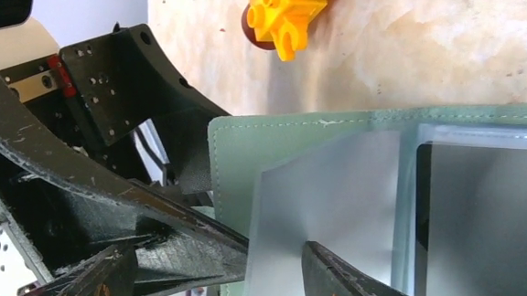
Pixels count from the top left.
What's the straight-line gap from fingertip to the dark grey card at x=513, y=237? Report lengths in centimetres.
approximately 9.4 centimetres
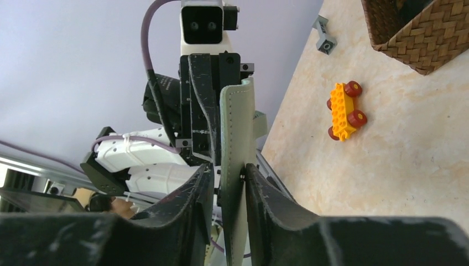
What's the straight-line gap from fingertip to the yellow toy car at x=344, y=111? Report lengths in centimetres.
approximately 31.0 centimetres
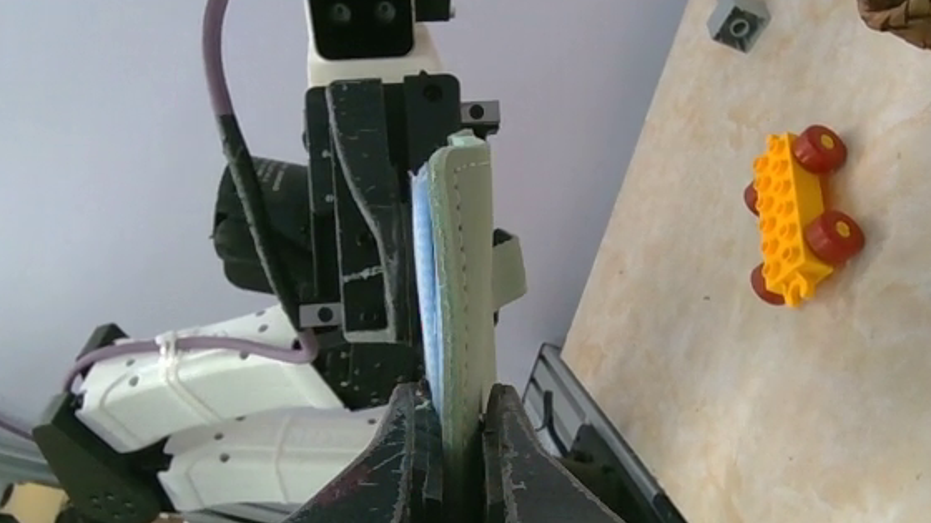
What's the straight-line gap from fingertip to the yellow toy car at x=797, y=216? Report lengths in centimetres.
approximately 30.3 centimetres
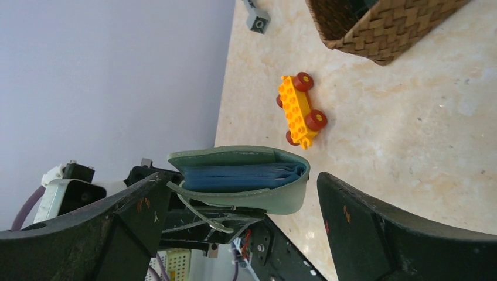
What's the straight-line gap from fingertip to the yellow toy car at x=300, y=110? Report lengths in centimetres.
approximately 22.0 centimetres
